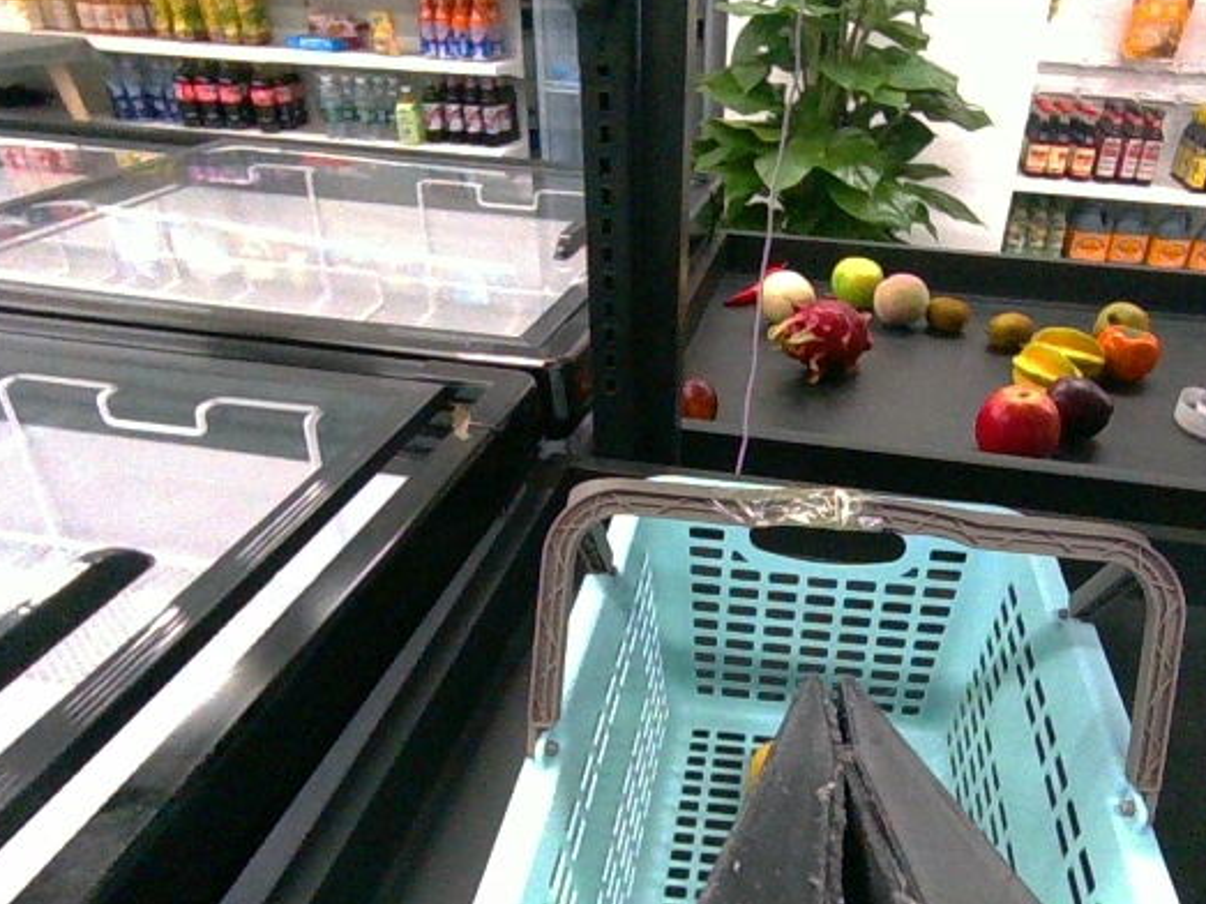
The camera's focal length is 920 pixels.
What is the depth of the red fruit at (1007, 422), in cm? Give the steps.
Physical span ≈ 9.5 cm
Edges: (976, 422), (1059, 422)
Span in pixels = 1059 - 976 = 83 px
Depth = focal length × physical span / span in pixels = 920 × 9.5 / 83 = 105.3 cm
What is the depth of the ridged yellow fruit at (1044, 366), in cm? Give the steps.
Physical span ≈ 8.6 cm
Edges: (1016, 359), (1079, 375)
Span in pixels = √((1079 - 1016)² + (375 - 359)²) = 65 px
Depth = focal length × physical span / span in pixels = 920 × 8.6 / 65 = 121.7 cm
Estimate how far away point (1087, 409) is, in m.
1.133
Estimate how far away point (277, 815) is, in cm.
53.2
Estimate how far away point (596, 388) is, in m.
0.912
